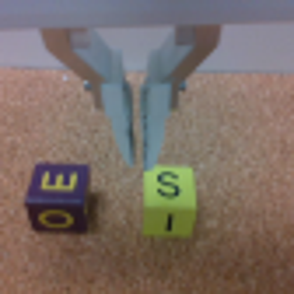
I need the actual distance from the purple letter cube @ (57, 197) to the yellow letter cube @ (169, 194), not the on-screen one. around 7.0 cm
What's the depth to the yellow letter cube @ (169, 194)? around 23.7 cm
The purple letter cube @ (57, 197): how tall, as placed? around 3.5 cm
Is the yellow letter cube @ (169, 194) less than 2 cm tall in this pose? nope
